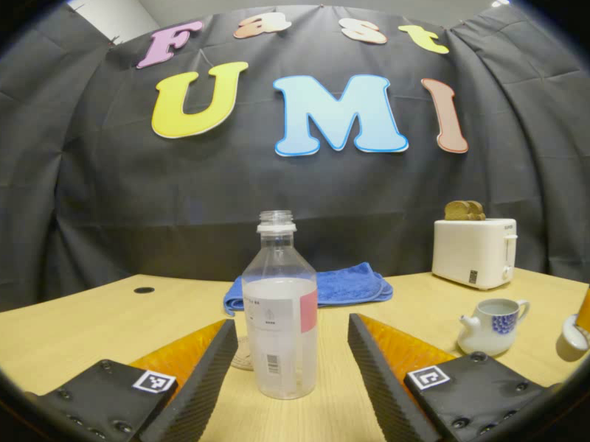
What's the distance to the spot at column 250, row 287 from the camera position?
Approx. 0.178 meters.

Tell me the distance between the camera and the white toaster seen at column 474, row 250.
Approx. 0.428 meters.

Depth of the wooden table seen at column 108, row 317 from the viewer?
Approx. 0.337 meters.

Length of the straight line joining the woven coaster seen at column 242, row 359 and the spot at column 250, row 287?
Approx. 0.178 meters.

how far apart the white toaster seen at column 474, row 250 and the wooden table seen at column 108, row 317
Approx. 0.825 meters.

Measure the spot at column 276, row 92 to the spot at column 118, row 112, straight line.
Approx. 0.641 meters.

